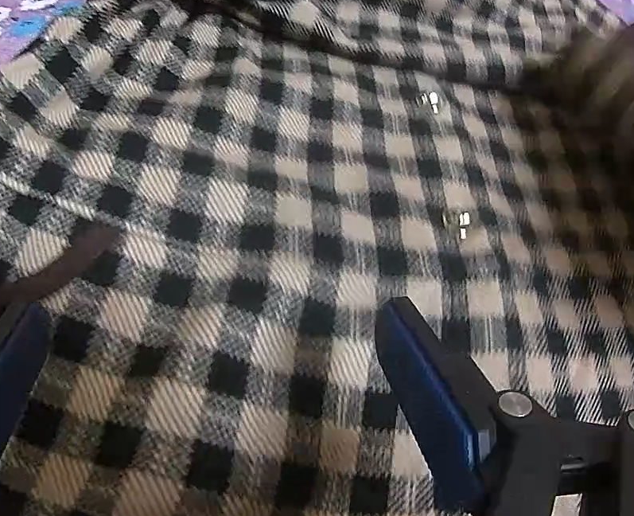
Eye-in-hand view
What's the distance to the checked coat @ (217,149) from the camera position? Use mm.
~192 millimetres
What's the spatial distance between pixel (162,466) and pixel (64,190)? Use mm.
~102 millimetres
